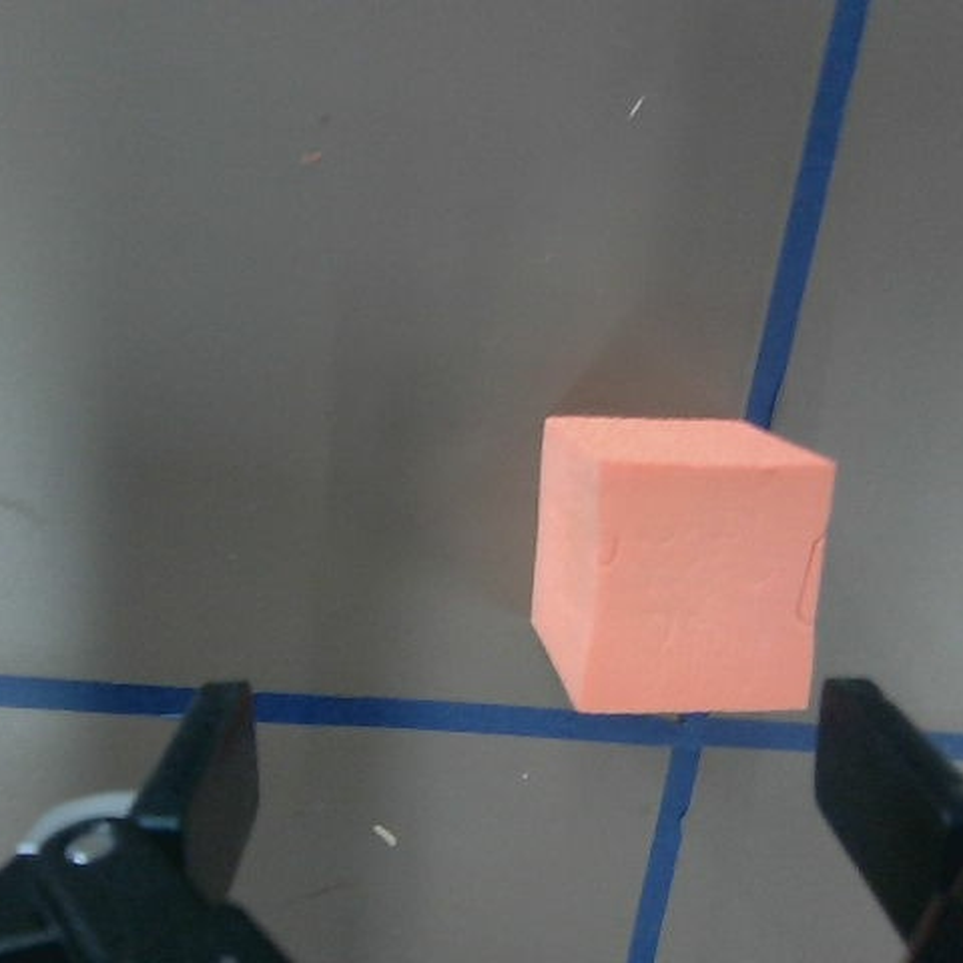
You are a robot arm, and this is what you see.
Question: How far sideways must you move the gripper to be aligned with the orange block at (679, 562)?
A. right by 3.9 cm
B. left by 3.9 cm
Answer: A.

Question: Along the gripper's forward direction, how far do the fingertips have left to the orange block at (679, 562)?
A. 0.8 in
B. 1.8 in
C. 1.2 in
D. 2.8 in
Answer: D.

